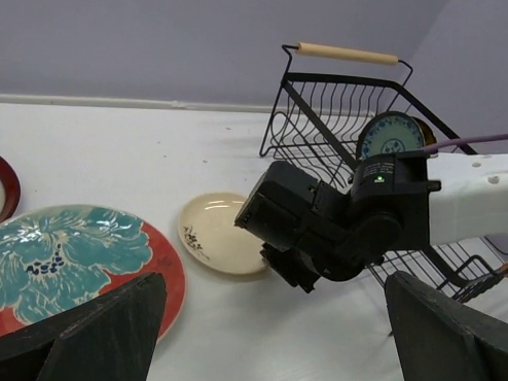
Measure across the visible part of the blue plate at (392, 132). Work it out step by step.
Real size ≈ 12.4 cm
Opposite edges: (359, 138), (420, 127)
Size in pixels = sqrt((420 - 359)^2 + (138 - 127)^2) = 62 px
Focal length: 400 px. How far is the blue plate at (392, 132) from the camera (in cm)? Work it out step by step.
Depth = focal length * real size / size in pixels = 400 * 12.4 / 62 = 80.0 cm
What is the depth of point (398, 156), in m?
0.34
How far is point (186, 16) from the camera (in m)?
0.64
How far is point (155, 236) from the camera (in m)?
0.49
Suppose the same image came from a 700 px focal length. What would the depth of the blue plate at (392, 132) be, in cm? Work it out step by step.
Depth = focal length * real size / size in pixels = 700 * 12.4 / 62 = 140.0 cm
